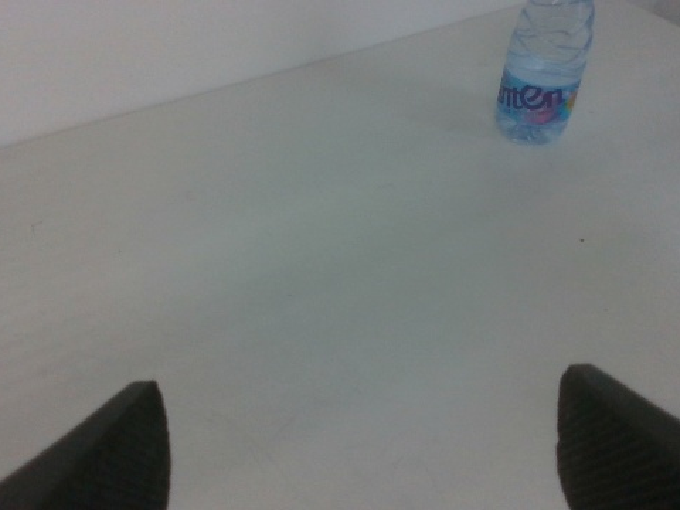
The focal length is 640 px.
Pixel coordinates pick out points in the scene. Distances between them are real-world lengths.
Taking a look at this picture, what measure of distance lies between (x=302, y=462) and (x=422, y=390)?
0.085 metres

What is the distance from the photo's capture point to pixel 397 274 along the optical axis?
462 millimetres

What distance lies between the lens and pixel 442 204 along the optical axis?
0.518 m

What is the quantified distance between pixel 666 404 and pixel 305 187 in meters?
0.310

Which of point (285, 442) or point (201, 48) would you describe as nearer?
point (285, 442)

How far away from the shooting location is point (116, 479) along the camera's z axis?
9.5 cm

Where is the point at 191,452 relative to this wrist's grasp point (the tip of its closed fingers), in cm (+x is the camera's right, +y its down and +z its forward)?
(-8.8, 8.0, 24.2)

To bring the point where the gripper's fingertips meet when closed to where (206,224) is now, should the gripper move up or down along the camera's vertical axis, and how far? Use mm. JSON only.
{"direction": "up", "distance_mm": 55}

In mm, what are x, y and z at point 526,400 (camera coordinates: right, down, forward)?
(111, 86, 381)

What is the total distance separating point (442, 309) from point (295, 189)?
176mm

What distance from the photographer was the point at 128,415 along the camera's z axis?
0.100 meters

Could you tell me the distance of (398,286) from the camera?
0.452m

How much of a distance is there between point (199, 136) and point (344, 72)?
0.593ft

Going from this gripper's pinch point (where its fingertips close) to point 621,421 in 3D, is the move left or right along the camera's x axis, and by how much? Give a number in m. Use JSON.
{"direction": "right", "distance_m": 0.036}

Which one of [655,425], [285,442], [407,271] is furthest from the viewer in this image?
[407,271]

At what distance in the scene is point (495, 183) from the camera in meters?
0.536

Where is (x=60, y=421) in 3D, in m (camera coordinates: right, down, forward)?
(-0.163, 0.097, 0.379)

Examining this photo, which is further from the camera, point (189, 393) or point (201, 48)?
point (201, 48)

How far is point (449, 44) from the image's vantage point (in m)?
0.729

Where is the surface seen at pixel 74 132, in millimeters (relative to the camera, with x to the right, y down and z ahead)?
(-249, -115, 607)

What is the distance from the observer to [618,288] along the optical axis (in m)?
0.446

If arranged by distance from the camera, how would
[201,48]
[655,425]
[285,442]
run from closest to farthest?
[655,425] < [285,442] < [201,48]

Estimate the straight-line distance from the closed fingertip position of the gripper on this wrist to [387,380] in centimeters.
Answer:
27.9

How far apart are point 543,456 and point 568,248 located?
0.178m

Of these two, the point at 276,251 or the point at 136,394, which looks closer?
the point at 136,394

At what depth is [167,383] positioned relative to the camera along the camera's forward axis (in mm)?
396

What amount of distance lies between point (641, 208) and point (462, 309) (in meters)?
0.186
